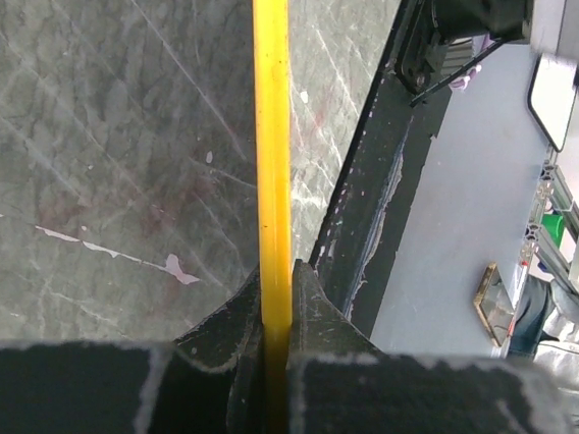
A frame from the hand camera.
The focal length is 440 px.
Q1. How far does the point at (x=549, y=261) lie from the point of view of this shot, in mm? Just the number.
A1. 911

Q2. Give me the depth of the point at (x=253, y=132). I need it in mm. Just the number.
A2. 343

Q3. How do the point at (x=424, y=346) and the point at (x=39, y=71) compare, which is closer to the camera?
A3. point at (x=39, y=71)

